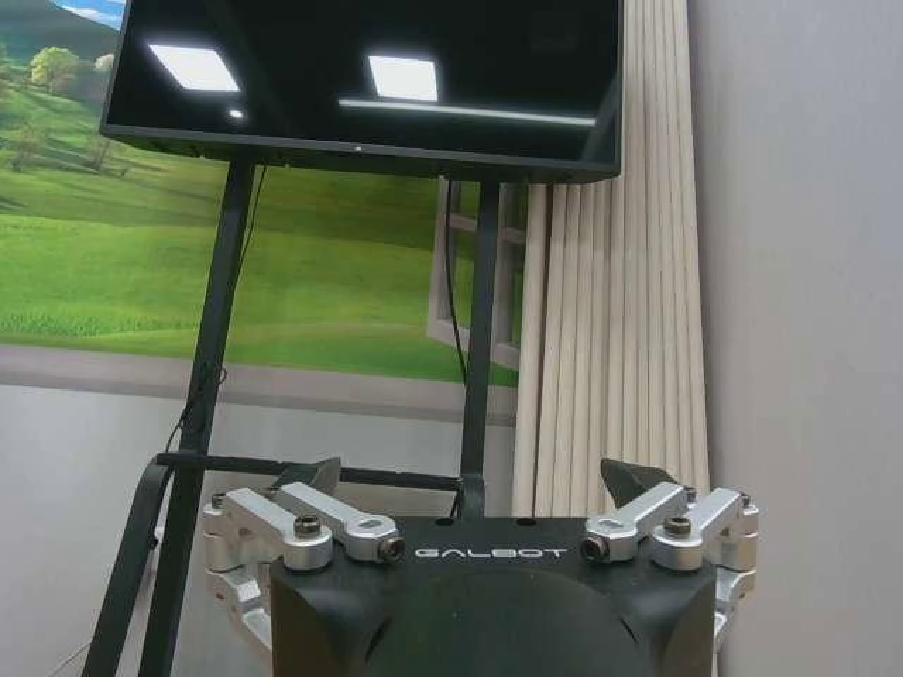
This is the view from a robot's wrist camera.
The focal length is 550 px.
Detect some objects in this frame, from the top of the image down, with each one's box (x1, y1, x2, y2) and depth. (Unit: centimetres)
black flat-screen television: [102, 0, 622, 182], 103.4 cm
beige curtain: [514, 0, 708, 516], 107.4 cm
black metal TV stand: [82, 159, 499, 677], 84.4 cm

